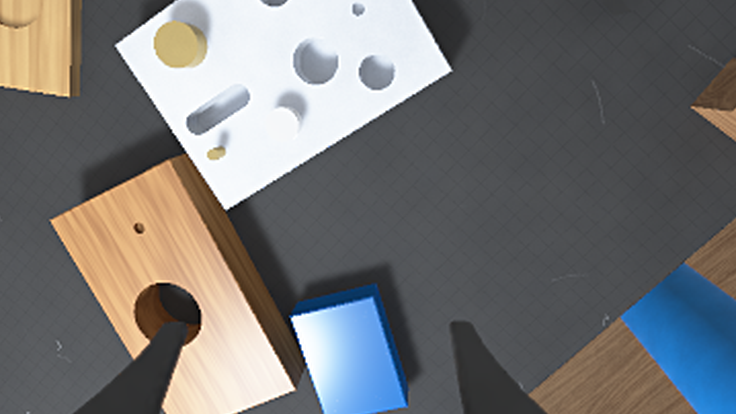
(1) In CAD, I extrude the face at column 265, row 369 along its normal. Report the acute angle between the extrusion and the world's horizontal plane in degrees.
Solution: 90
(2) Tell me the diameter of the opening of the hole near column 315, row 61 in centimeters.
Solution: 2
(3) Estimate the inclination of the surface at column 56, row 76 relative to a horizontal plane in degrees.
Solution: 0
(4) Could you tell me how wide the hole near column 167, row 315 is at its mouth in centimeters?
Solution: 4
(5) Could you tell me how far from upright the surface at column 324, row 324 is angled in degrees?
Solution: 90
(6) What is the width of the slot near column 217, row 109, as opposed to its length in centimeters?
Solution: 1
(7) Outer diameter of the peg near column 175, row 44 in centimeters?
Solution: 2
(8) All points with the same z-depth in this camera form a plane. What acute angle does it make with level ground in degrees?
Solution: 15
